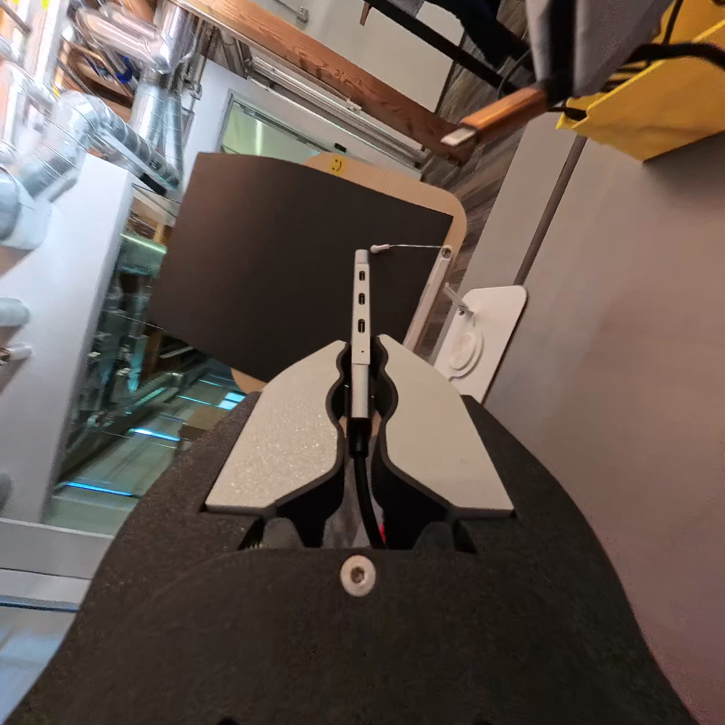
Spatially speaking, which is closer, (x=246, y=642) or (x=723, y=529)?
(x=246, y=642)

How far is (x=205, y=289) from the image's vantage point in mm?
460

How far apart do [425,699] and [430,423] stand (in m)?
0.05

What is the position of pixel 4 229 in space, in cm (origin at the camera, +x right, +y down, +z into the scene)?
(-222.0, -82.3, 188.6)

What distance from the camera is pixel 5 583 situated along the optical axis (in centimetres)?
232.1

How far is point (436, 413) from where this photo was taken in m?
0.09

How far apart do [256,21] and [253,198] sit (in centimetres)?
289.5

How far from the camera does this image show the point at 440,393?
9.6 cm

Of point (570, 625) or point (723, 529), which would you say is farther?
point (723, 529)

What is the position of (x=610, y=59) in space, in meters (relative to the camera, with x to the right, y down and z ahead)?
(0.063, -0.077, 0.078)

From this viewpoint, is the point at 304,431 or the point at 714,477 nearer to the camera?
the point at 304,431

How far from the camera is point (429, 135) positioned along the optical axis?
102.01 inches

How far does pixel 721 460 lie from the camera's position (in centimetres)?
19.8

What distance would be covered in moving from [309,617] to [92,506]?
12.802 ft

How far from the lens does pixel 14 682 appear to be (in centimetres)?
192.9

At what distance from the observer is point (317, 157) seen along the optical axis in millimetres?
399

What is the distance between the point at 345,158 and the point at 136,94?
3.55 meters

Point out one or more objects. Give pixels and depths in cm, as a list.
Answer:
- grey hub (361,313): 13.1 cm
